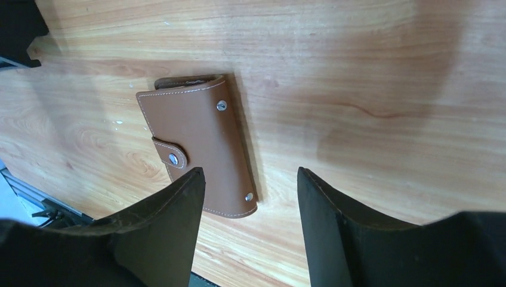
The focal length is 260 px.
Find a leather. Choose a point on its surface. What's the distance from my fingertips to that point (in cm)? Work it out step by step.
Where the fingertips would meet: at (240, 173), depth ≈ 14.9 cm
Leather: at (194, 130), depth ≈ 17.5 cm
Ahead = object depth − fingertip depth = 17.5 − 14.9 = 2.6 cm
Right of the fingertips ≈ -3.2 cm
Down from the fingertips ≈ -2.6 cm
Distance = √(ahead² + right² + down²) = √(2.6² + (-3.2)² + (-2.6)²) = 4.9 cm
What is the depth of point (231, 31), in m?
0.15
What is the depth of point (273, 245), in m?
0.22
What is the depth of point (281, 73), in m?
0.14
